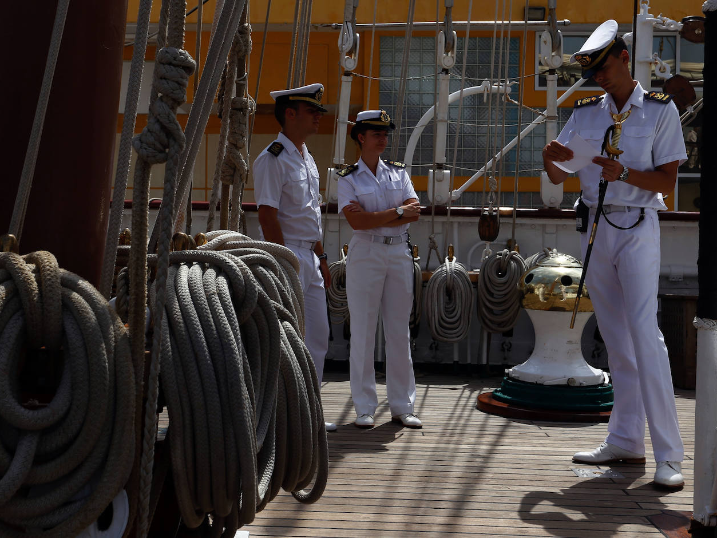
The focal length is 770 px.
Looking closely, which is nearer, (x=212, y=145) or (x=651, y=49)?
(x=651, y=49)

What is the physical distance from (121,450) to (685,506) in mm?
2010

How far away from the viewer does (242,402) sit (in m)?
1.32

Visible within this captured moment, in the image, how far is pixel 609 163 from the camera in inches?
111

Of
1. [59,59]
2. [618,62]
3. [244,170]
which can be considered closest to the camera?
[59,59]

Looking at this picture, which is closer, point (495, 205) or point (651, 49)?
point (651, 49)

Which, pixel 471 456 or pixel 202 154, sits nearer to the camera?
pixel 471 456

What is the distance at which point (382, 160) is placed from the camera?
3983mm

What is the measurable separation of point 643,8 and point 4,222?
5.07 metres

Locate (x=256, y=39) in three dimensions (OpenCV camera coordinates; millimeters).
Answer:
(-1512, -3402, 11505)

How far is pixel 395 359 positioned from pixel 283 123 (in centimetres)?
127

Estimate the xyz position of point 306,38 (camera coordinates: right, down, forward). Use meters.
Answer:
(-0.25, -1.12, 3.78)

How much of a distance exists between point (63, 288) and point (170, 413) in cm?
27

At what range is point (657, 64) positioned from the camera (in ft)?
19.7

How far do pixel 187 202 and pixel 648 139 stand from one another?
1773 millimetres

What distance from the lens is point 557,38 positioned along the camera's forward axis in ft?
18.5

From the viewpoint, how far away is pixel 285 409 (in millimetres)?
1599

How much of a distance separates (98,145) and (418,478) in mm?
1666

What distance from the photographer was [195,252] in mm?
1522

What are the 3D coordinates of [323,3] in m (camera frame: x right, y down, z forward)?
(-0.51, -3.81, 11.13)

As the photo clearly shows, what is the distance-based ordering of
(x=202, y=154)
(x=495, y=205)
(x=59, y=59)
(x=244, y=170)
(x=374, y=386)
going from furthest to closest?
(x=202, y=154)
(x=495, y=205)
(x=374, y=386)
(x=244, y=170)
(x=59, y=59)

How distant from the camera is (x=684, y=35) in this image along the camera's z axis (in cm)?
537

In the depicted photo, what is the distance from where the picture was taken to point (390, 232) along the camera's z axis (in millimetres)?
3811
